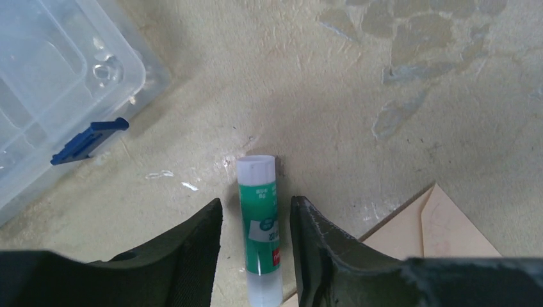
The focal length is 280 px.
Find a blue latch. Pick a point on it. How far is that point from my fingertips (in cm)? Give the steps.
Where the fingertips would meet: pixel (260, 201), depth ≈ 14.8 cm
Blue latch: pixel (86, 141), depth ≈ 11.6 cm
Forward = object depth − fingertip depth = 11.6 − 14.8 = -3.2 cm
Right of the fingertips ≈ -7.2 cm
Down from the fingertips ≈ -3.1 cm
Total distance = √(forward² + right² + down²) = √((-3.2)² + (-7.2)² + (-3.1)²) = 8.5 cm
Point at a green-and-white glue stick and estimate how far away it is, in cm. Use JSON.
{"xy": [260, 224], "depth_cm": 13.6}
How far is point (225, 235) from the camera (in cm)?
16.1
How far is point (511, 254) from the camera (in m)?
0.144
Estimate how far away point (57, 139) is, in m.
0.115
